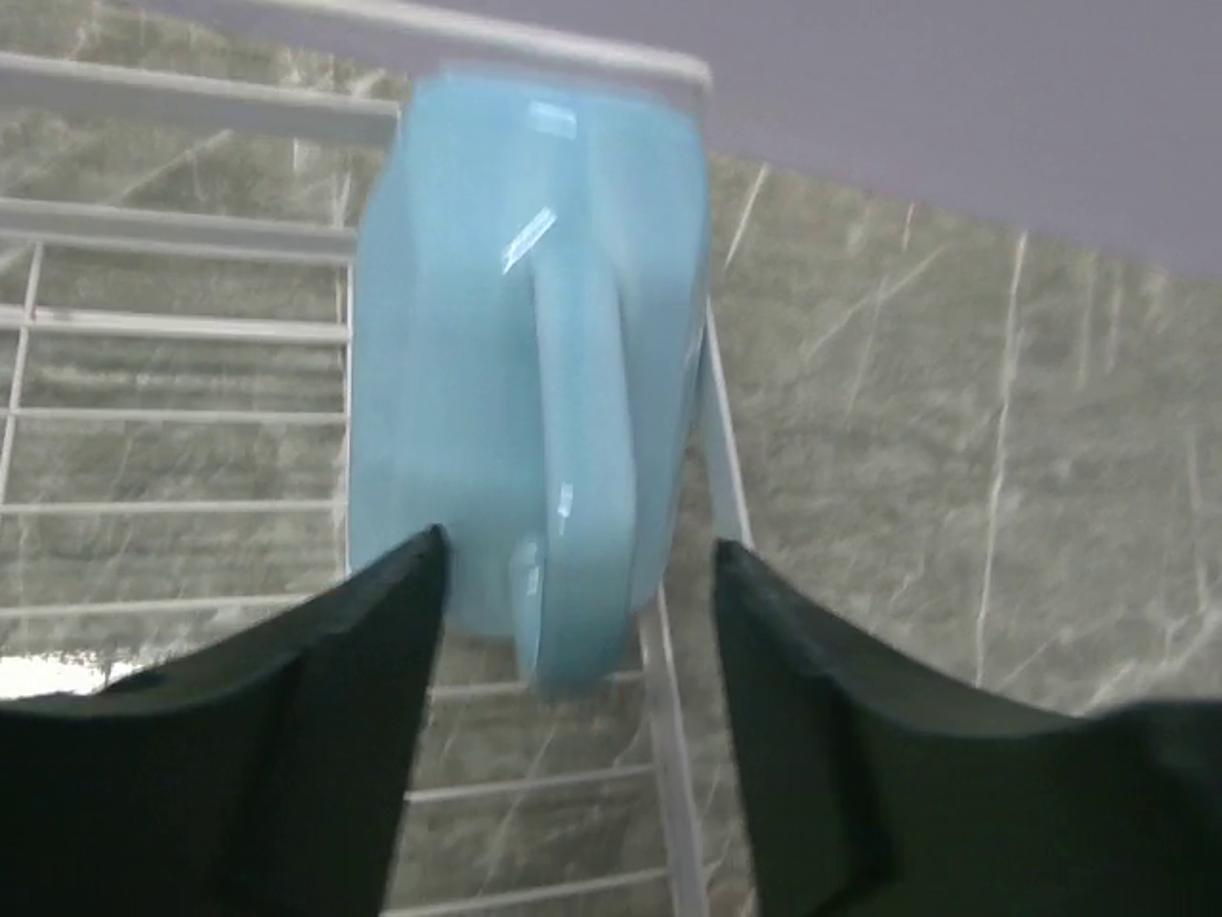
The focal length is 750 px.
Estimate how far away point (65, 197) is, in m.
0.260
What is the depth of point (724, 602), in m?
0.134
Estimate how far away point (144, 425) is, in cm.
24.3
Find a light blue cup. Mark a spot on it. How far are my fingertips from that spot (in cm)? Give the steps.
Where the fingertips would meet: pixel (578, 552), depth ≈ 14.9 cm
Light blue cup: pixel (531, 249), depth ≈ 13.2 cm
Ahead = object depth - fingertip depth = 13.2 - 14.9 = -1.7 cm
Right of the fingertips ≈ -0.8 cm
Down from the fingertips ≈ -5.5 cm
Total distance = sqrt(ahead^2 + right^2 + down^2) = sqrt((-1.7)^2 + (-0.8)^2 + (-5.5)^2) = 5.8 cm
